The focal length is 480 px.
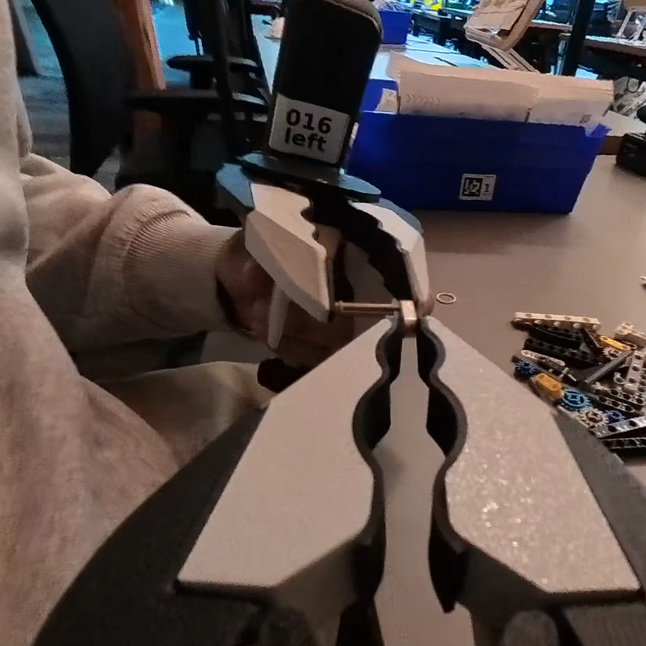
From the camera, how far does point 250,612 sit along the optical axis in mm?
61

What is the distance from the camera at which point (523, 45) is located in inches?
158.93

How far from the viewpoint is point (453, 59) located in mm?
1721

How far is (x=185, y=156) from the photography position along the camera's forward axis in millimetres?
1026

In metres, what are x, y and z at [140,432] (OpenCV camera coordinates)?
(-0.086, 0.056, 0.254)

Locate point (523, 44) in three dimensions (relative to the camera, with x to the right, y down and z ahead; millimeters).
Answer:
(1733, -2343, 4023)

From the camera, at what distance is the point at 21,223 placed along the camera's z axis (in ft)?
0.74

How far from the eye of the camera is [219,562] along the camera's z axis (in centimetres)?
6.8

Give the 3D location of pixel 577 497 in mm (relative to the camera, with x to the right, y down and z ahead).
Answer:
(41, 28, 68)

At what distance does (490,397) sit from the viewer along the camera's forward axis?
93mm

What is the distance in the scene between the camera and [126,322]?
334 mm

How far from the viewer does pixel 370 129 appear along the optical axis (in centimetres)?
50.8
